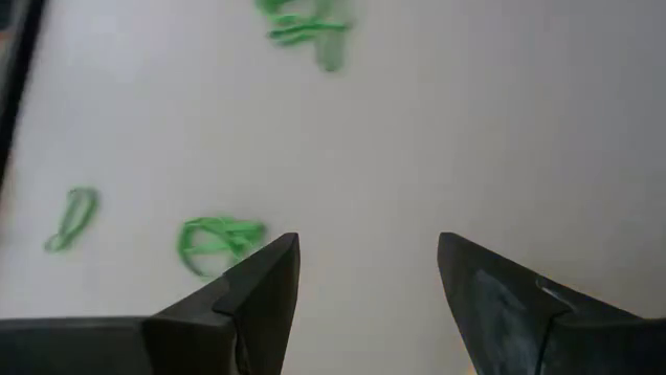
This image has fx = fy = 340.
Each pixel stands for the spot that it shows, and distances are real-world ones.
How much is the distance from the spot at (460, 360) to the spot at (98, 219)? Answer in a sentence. It comes to 34.1cm.
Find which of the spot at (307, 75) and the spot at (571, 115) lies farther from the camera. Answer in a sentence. The spot at (307, 75) is farther.
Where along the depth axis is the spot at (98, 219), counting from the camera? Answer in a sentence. It's roughly 33.3cm from the lens.
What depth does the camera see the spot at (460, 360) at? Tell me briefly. Depth: 19.3cm.
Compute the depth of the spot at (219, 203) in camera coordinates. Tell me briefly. Roughly 27.8cm.
